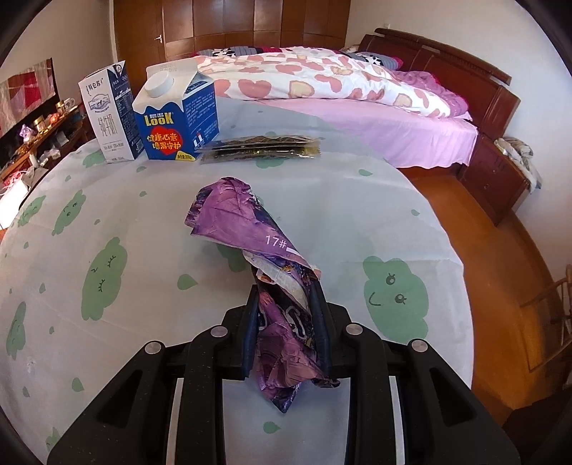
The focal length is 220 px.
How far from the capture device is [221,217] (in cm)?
12.0

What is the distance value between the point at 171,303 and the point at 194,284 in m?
0.02

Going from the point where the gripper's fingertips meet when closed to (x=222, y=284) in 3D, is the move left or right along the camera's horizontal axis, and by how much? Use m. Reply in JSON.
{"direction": "left", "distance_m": 0.038}

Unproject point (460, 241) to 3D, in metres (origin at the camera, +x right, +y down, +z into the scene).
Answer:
(1.024, 0.042, 0.970)

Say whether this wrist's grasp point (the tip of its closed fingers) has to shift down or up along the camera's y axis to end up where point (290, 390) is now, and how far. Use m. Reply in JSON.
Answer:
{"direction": "down", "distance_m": 0.039}

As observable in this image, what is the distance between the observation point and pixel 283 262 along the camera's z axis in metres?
0.12

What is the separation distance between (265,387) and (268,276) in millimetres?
58

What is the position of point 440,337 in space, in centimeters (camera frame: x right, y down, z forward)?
(9.9, 6.4, 10.2)

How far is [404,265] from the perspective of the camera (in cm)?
13.5

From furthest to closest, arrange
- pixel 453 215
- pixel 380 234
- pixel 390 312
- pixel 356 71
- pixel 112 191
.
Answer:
pixel 453 215, pixel 356 71, pixel 112 191, pixel 380 234, pixel 390 312

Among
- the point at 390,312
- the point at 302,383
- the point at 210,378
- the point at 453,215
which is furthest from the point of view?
the point at 453,215

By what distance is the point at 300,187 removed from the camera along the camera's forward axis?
0.18 meters

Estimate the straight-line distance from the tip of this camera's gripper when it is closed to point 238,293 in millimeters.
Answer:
28

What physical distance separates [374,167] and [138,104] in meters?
0.26

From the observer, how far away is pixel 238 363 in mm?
64

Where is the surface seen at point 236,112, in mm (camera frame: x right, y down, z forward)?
(-67, -177, 282)

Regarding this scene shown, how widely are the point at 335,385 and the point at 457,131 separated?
155.1 centimetres

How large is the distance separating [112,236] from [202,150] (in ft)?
0.43

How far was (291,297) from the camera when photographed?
10.7cm

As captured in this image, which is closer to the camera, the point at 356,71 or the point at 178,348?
the point at 178,348

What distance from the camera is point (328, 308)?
0.09 meters

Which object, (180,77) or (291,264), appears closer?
(291,264)

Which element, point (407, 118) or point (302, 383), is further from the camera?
point (407, 118)

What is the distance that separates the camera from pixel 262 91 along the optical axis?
0.68m

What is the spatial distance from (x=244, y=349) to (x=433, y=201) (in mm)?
1479

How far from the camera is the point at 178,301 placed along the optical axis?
0.400ft

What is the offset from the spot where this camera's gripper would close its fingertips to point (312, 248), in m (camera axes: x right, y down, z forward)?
(0.019, -0.027, 0.018)
